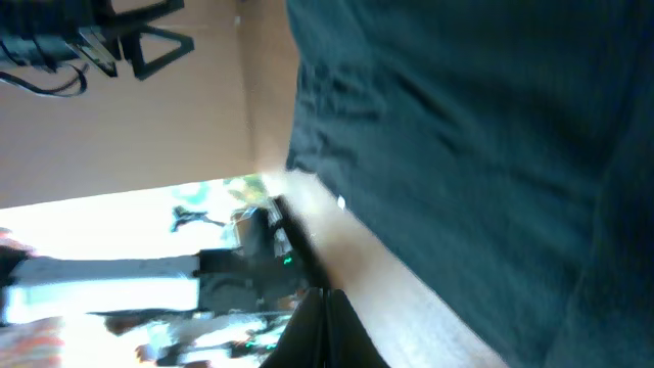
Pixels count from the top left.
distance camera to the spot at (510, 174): 14.4 centimeters
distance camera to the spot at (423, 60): 17.5 centimeters
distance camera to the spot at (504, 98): 13.8 centimeters
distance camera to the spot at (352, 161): 29.2 centimeters
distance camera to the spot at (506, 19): 13.0 centimeters
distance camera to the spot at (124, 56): 37.8 centimeters
